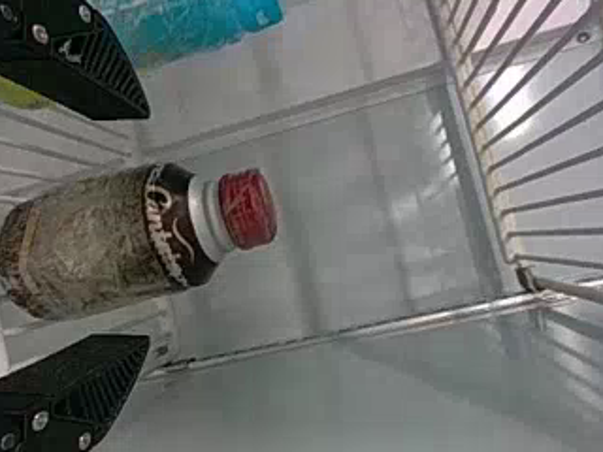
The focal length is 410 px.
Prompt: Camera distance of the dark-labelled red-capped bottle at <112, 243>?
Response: Approx. 7.0 inches.

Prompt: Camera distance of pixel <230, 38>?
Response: Approx. 8.1 inches.

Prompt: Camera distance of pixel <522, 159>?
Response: Approx. 12.6 inches.

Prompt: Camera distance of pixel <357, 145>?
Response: Approx. 13.5 inches.

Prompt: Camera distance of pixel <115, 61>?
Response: Approx. 5.8 inches.

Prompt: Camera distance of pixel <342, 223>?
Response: Approx. 13.5 inches.

